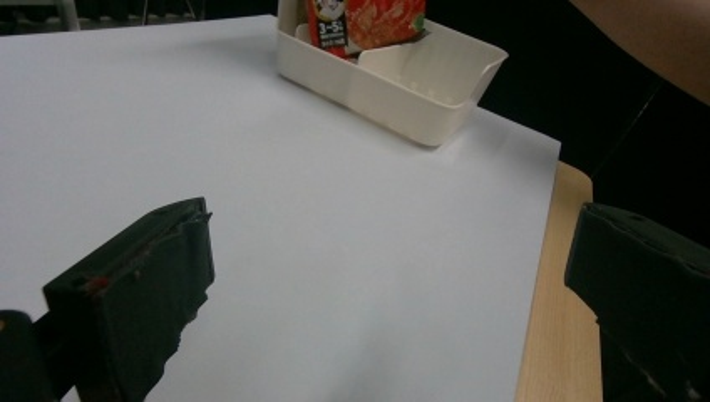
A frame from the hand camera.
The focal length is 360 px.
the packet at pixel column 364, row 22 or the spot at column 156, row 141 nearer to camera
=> spot at column 156, row 141
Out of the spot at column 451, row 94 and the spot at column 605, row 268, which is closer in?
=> spot at column 605, row 268
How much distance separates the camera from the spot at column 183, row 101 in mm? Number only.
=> 327
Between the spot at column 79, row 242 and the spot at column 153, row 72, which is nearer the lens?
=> spot at column 79, row 242
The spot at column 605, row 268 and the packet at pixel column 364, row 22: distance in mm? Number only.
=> 375
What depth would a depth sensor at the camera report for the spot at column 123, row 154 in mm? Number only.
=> 249
